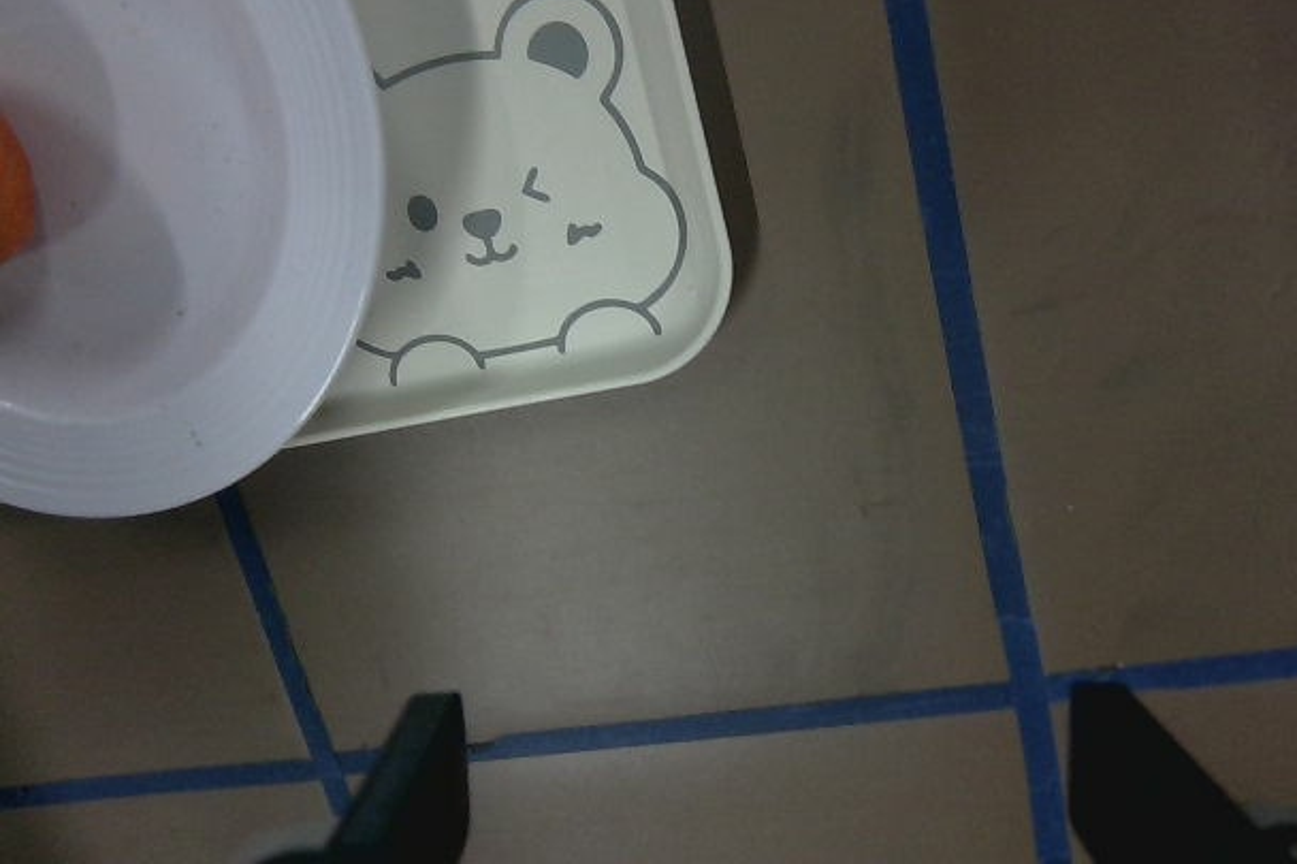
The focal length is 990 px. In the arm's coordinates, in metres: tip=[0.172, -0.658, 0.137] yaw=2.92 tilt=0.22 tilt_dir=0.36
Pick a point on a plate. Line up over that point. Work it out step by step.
Plate: pixel (186, 90)
Spot straight below the gripper: (814, 454)
Offset right in the image ≈ -0.183 m
Offset up in the image ≈ 0.107 m
Image right, in the arm's axes = (cos(yaw), sin(yaw)) = (cos(2.92), sin(2.92)) = (-0.976, 0.220)
Image up, in the arm's axes = (-sin(yaw), cos(yaw)) = (-0.220, -0.976)
Move = offset right × image right + offset up × image up = -0.183 × (-0.976, 0.220) + 0.107 × (-0.220, -0.976) = (0.155, -0.145) m
New position = tip + move = (0.172, -0.658) + (0.155, -0.145) = (0.327, -0.803) m
Distance to move = √(0.155² + (-0.145)²) = 0.212 m
Lined up to begin with (within 0.02 m)? 0.212 ≥ 0.02, so no
